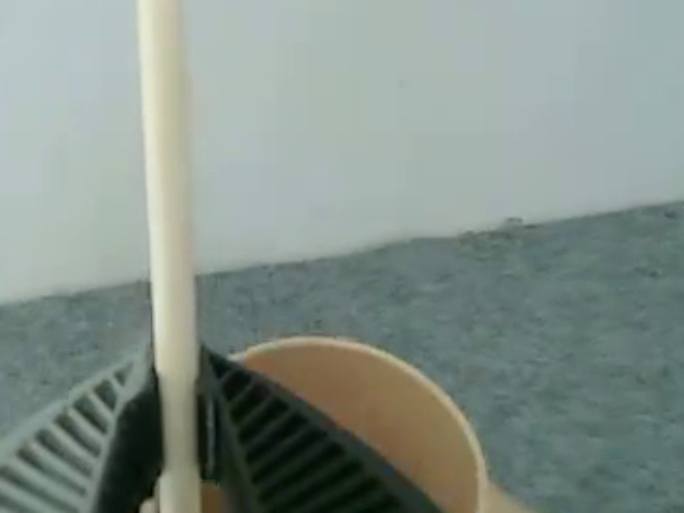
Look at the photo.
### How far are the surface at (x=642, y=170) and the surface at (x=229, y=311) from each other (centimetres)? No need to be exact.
33

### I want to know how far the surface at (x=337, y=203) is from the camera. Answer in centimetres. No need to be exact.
55

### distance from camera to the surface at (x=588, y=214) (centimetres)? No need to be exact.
65

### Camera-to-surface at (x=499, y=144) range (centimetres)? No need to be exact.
57

